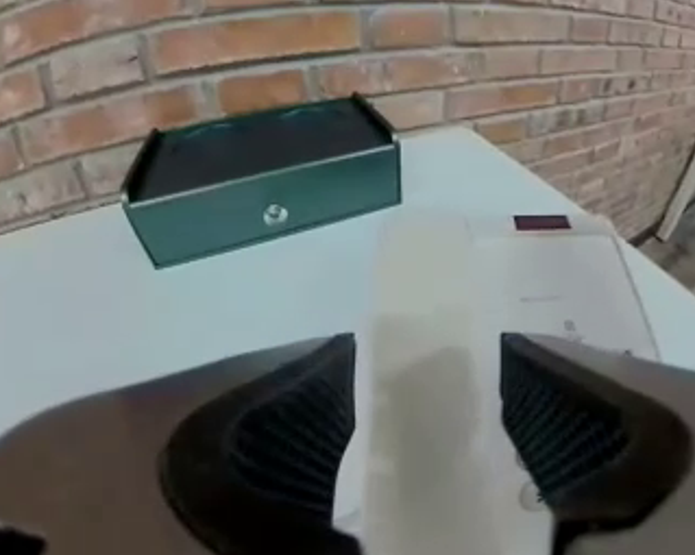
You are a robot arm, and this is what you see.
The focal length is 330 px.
Prompt: what depth is the handset at (434,423) at
In cm, please. Tell me briefly.
Response: Roughly 18.6 cm.

Prompt: What's the distance from my viewpoint to the spot at (205,48)? In cm, please. Tell me briefly.
Response: The depth is 29.5 cm.

Prompt: More than 31 cm between the camera and the spot at (504,325)?
Response: no

Prompt: Depth to the spot at (175,5), please. In cm, please. Tell me briefly.
Response: Maybe 25.5 cm.

Prompt: If I'm looking through this camera, how far away is the spot at (489,20)? In cm, please. Tell me briefly.
Response: That's 32.6 cm.

Prompt: Give an estimate of the distance between the spot at (489,20) and the handset at (434,423). In cm, please. Tell me briefly.
Response: approx 47.3 cm

Prompt: does the camera sit more than 30 cm from the spot at (495,136)
Response: yes

Prompt: At what distance from the camera does the spot at (218,125) appear? In cm, please. Tell me briefly.
Response: Close to 34.7 cm.

